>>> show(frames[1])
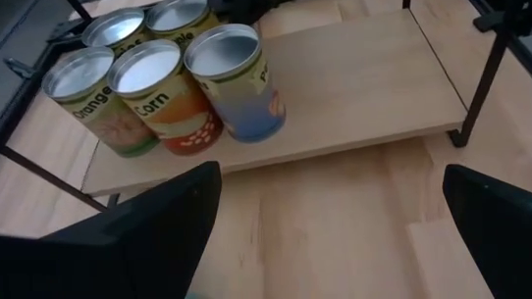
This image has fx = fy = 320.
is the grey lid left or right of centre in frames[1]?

left

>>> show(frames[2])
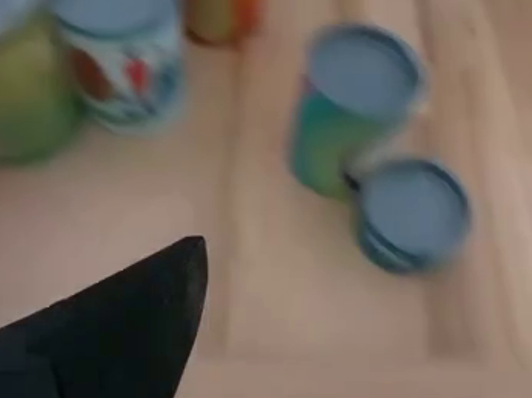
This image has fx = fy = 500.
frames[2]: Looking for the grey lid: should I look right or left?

right

